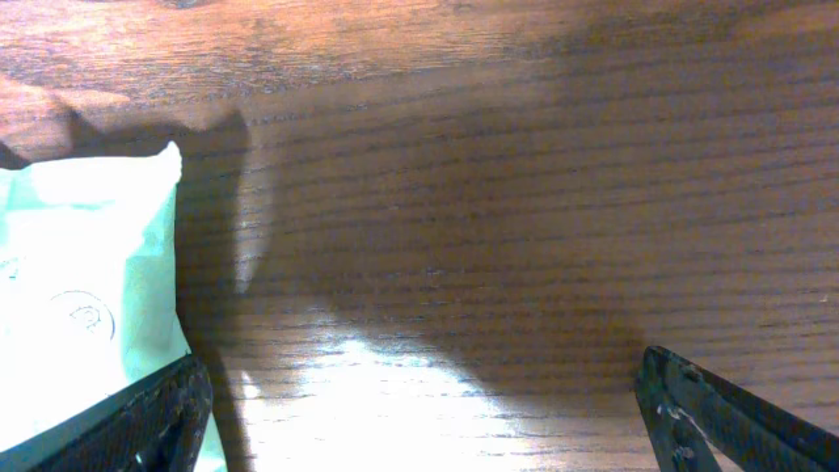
end-effector offset to the green glove package at <92, 333> - Left 60 mm; up 22 mm; back 9 mm.
